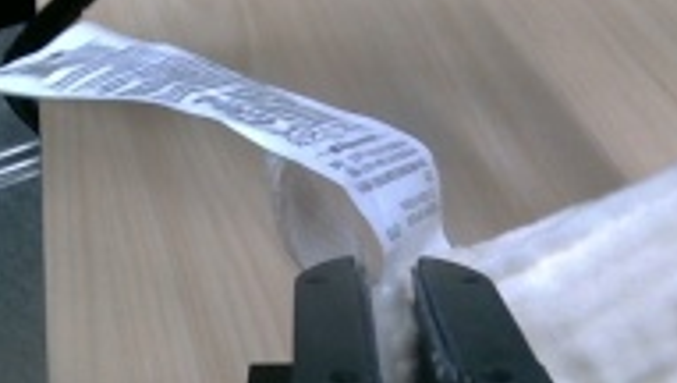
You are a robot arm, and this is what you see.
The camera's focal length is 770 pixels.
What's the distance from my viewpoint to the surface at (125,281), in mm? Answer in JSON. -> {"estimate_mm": 215}
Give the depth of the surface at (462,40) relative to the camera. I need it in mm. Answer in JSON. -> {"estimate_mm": 268}
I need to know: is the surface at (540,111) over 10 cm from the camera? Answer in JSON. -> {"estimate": true}
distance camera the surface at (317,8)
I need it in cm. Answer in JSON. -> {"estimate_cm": 29}
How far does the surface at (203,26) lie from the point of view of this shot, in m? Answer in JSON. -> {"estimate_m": 0.30}
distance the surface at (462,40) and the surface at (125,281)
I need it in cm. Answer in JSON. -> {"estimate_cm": 14}
